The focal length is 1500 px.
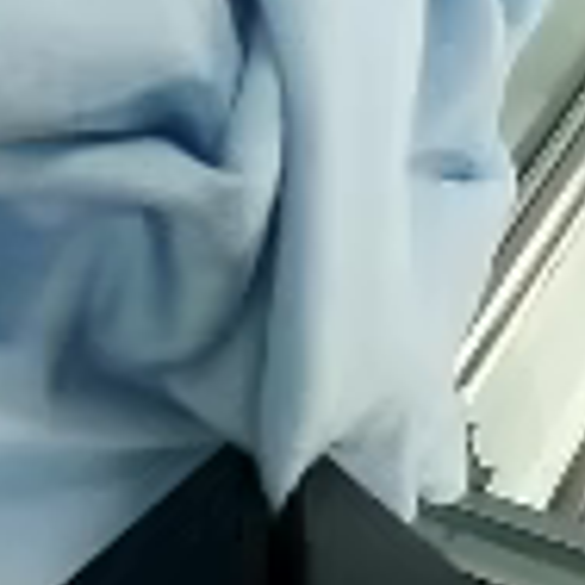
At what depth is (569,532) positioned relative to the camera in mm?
345

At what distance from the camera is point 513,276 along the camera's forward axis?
419 mm

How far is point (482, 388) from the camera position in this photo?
430 millimetres

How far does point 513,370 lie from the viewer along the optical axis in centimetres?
44.4

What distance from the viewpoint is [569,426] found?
19.10 inches

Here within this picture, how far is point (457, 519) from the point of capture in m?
0.350

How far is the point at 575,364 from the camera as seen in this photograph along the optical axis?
1.565ft

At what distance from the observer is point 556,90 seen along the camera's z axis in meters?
0.440
